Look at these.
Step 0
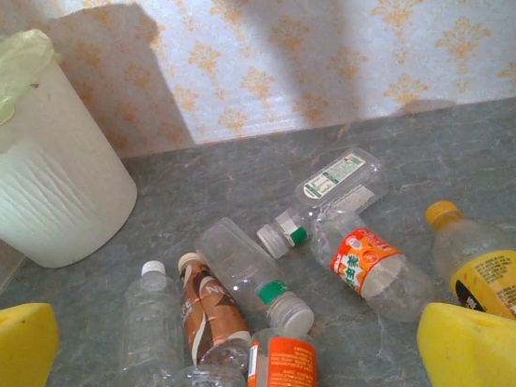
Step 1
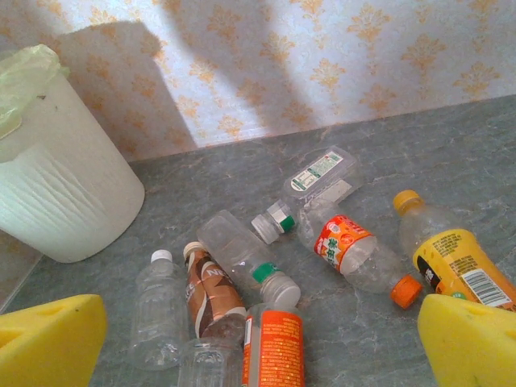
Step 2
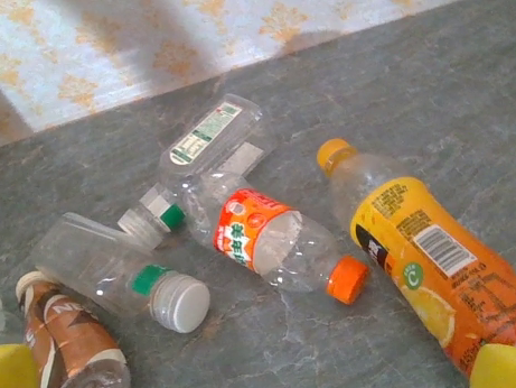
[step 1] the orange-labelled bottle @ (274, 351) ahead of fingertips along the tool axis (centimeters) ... 12.2
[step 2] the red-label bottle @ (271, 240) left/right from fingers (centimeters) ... right by 1.3
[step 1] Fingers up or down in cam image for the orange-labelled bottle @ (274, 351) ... down
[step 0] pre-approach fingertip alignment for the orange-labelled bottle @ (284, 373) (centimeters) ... right by 3.8, then down by 18.8
